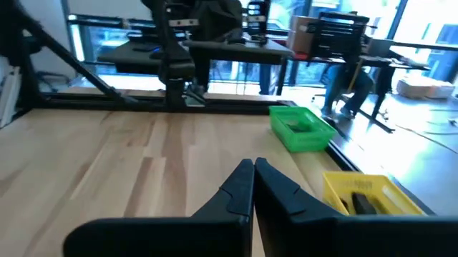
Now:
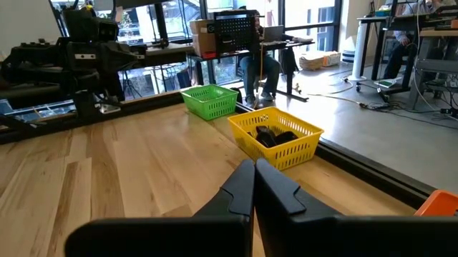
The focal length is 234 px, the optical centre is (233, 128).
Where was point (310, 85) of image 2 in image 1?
[402, 115]
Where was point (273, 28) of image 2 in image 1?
[381, 41]
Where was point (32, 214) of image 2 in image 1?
[102, 213]
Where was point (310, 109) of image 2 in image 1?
[392, 143]
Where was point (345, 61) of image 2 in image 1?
[457, 98]
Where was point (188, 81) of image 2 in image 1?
[269, 74]
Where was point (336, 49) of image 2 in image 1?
[451, 81]
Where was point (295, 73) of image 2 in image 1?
[387, 95]
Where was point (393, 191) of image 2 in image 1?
out of view
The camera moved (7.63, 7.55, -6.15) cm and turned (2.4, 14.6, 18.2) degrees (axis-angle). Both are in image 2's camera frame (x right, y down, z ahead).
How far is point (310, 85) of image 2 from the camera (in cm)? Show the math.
Match in image 1: (402, 115)
Lens distortion: small
With the camera's turn undone = (402, 115) rotated by (-2.4, -14.6, -18.2) degrees = (315, 89)
Shift in x = 315 − 310 = 5 px, too small to triangulate
Depth by eye ≈ 376.6 cm
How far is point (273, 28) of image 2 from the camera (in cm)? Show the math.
Match in image 1: (381, 41)
Lens distortion: small
With the camera's turn undone = (381, 41) rotated by (-2.4, -14.6, -18.2) degrees = (279, 32)
Shift in x = 279 − 273 = 6 px, too small to triangulate
Depth by eye ≈ 285.8 cm
